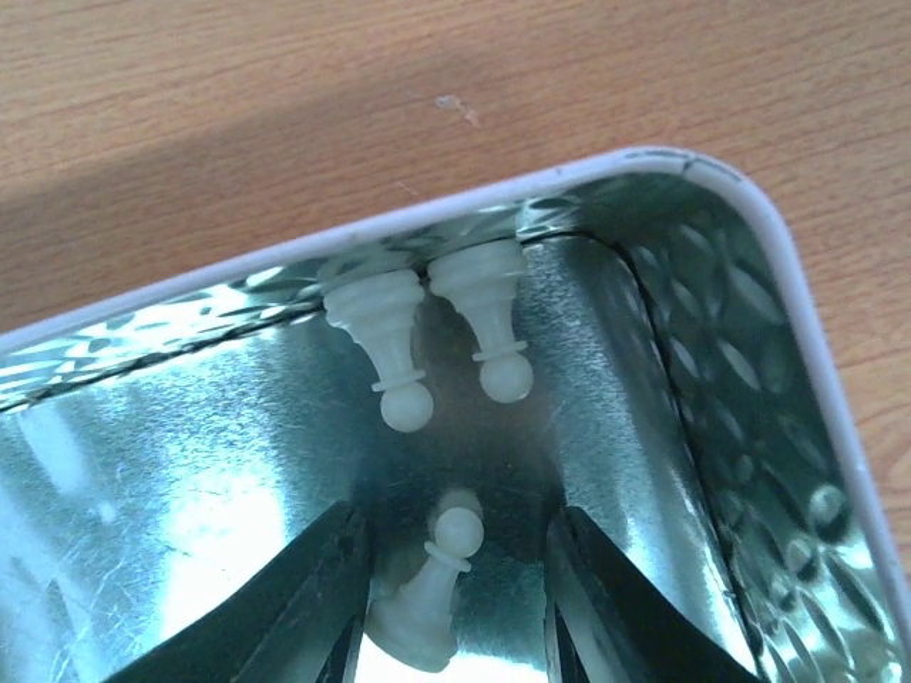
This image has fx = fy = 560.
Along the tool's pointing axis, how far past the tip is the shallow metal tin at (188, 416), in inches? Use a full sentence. Counting only the direction the gripper points, the shallow metal tin at (188, 416) is ahead of the jaw tips by 0.4in.
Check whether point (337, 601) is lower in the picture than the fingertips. Yes.
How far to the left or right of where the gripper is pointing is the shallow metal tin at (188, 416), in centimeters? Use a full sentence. The lateral shift required before the jaws line up with the shallow metal tin at (188, 416) is 4.9cm left.
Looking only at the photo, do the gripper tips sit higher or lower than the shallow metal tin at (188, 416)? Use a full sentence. The gripper tips are lower in the photo.
